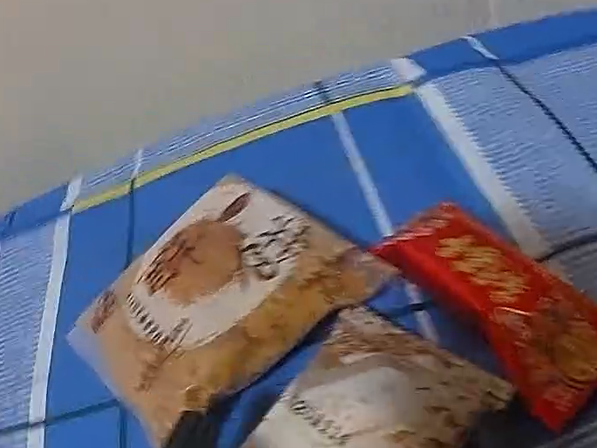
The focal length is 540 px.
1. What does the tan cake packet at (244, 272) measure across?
Approximately 7.7 centimeters
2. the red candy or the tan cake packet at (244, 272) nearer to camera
The red candy
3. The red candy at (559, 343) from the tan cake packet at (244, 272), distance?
Approximately 8.6 centimeters
